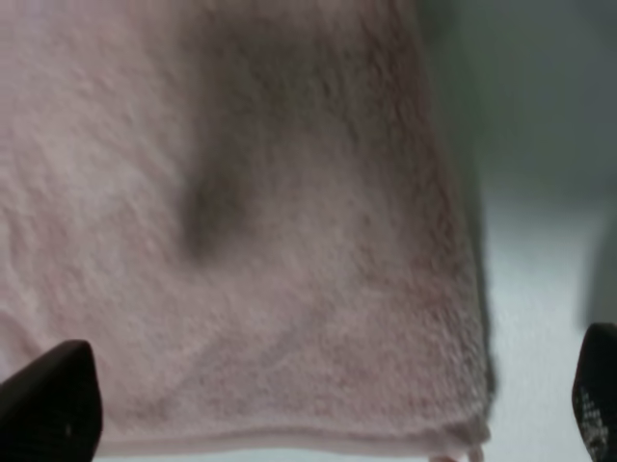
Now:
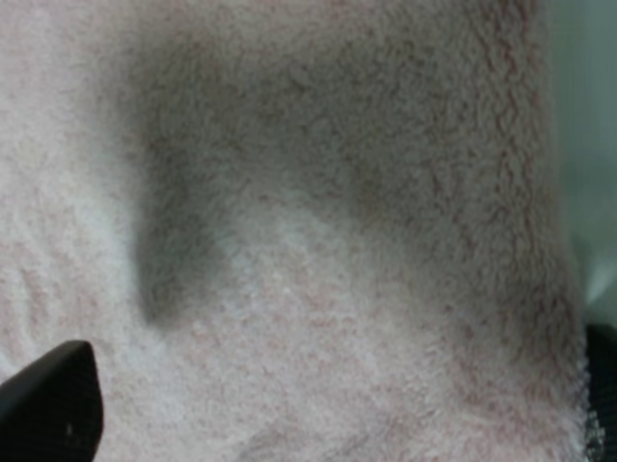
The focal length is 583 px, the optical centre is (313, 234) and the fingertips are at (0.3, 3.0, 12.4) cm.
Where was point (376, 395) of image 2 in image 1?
[300, 290]
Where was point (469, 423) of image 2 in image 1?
[369, 298]
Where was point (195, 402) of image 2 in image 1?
[153, 318]
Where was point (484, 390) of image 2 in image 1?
[380, 267]
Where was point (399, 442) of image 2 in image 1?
[318, 326]
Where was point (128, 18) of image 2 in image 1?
out of view
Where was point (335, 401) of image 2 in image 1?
[268, 303]
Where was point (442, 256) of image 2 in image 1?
[338, 155]
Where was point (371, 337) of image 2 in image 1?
[292, 239]
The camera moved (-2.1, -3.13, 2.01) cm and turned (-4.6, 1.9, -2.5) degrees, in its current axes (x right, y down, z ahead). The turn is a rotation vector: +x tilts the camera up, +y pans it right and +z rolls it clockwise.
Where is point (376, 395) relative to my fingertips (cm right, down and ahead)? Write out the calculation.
Same point in image 1: (300, 290)
Lens distortion: small
Without the rotation = (300, 290) rotated by (4.6, -1.9, 2.5) degrees = (279, 242)
Parallax in y = 242 - 395 = -153 px
Pixels from centre = 242 - 234 = 8 px
Depth = (focal length * move down - pixels from centre * move ahead) / parallax = (583 * (-3.13) - 8 * 2.01) / (-153) = (-1824.79 - 16.08) / (-153) = -1840.87 / (-153) = 12.0 cm
Right of the camera = (x - centre x) * depth / focal length = (376 - 313) * 12.0 / 583 = 1.3 cm
Down from the camera = (y - centre y) * depth / focal length = (395 - 234) * 12.0 / 583 = 3.3 cm
Offset = (right, down, depth) - fingertips = (1.3, 3.3, 12.0) - (0.3, 3.0, 12.4) = (1.0, 0.3, -0.4) cm
If I closed now, would that point be between the fingertips? yes
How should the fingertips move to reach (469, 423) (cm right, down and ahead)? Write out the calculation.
Same point in image 1: (369, 298)
Lens distortion: small
Without the rotation = (369, 298) rotated by (4.6, -1.9, 2.5) degrees = (347, 253)
Parallax in y = 253 - 423 = -170 px
Pixels from centre = 253 - 234 = 19 px
Depth = (focal length * move down - pixels from centre * move ahead) / parallax = (583 * (-3.13) - 19 * 2.01) / (-170) = (-1824.79 - 38.19) / (-170) = -1862.98 / (-170) = 11.0 cm
Right of the camera = (x - centre x) * depth / focal length = (469 - 313) * 11.0 / 583 = 2.9 cm
Down from the camera = (y - centre y) * depth / focal length = (423 - 234) * 11.0 / 583 = 3.6 cm
Offset = (right, down, depth) - fingertips = (2.9, 3.6, 11.0) - (0.3, 3.0, 12.4) = (2.6, 0.6, -1.4) cm
If I closed now, would that point be between the fingertips? maybe
